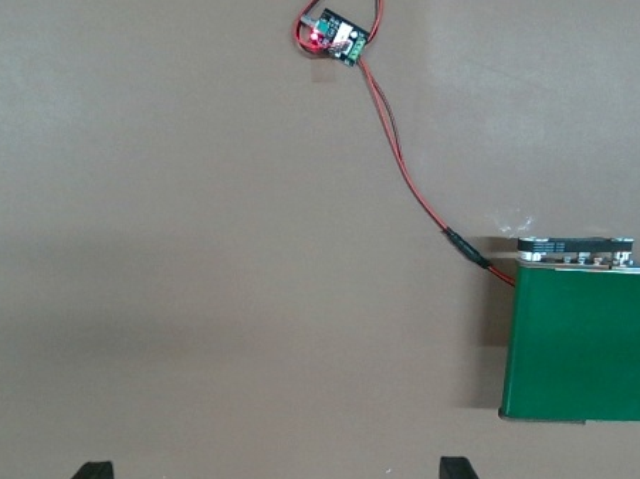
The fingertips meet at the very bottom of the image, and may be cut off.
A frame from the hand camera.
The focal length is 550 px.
The Euclidean distance from the gripper fingertips to the small circuit board at (344,38) is 0.449 m.
